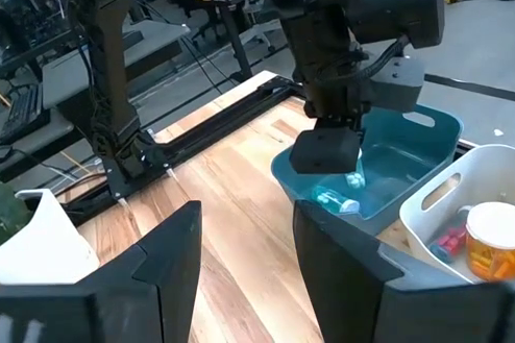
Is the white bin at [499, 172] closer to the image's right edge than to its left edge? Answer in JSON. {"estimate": "yes"}
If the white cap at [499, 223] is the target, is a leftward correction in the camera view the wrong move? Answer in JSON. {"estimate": "yes"}
